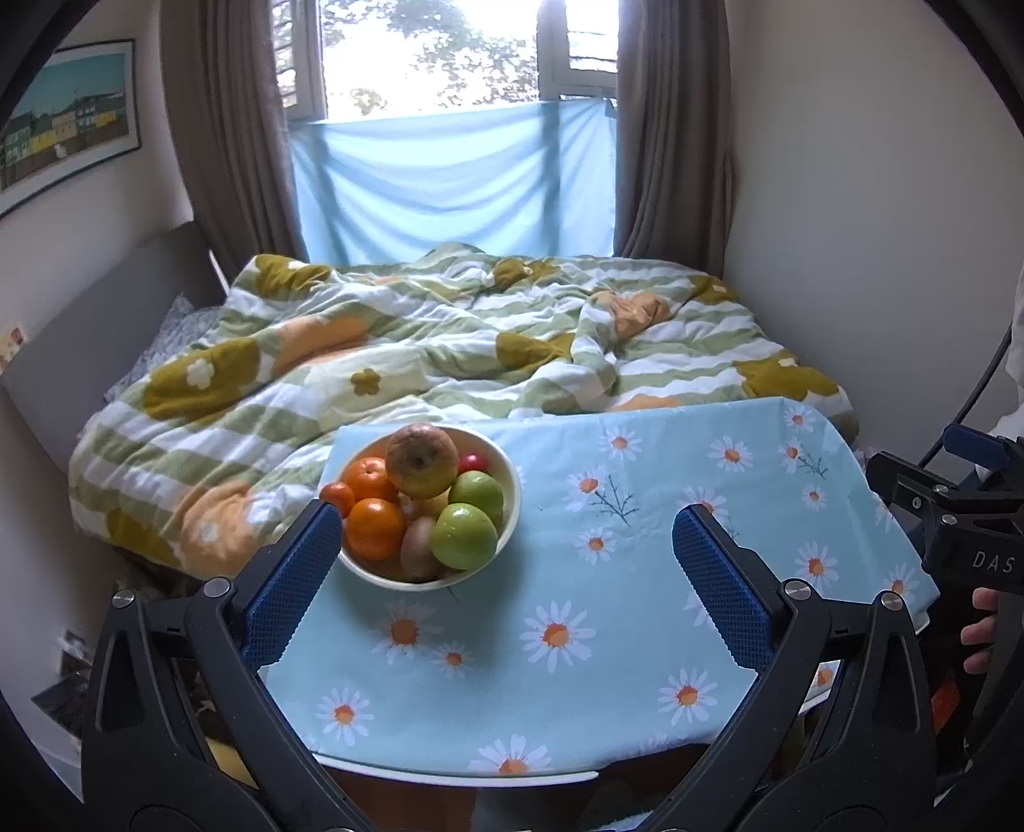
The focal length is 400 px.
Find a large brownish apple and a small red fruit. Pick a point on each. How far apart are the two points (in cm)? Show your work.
Large brownish apple: pixel (421, 457), depth ≈ 35.5 cm
Small red fruit: pixel (471, 460), depth ≈ 41.6 cm
Difference across the image ≈ 4.2 cm
Depth difference = 41.6 - 35.5 = 6.1 cm
Distance = sqrt(difference across the image^2 + depth difference^2) = sqrt(4.2^2 + 6.1^2) = 7.4 cm
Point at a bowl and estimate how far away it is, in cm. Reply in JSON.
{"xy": [382, 573], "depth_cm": 32.9}
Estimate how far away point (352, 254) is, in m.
1.539
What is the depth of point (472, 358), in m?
0.874
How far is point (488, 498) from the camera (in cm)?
36.2
